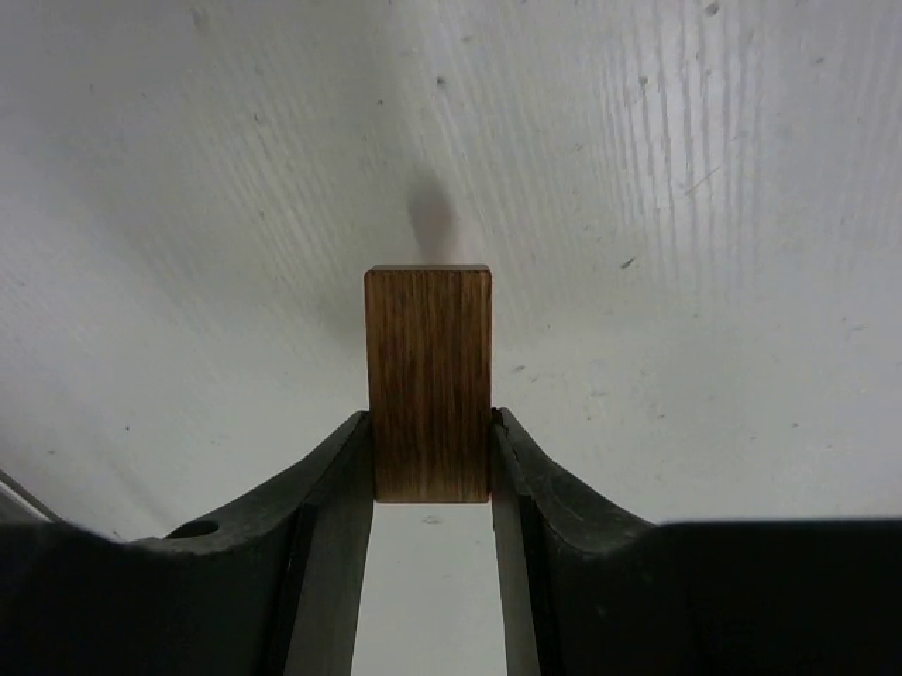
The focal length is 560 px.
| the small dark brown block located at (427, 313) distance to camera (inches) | 5 |
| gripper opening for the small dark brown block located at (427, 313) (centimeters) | 3 |
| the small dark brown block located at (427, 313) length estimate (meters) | 0.06 |
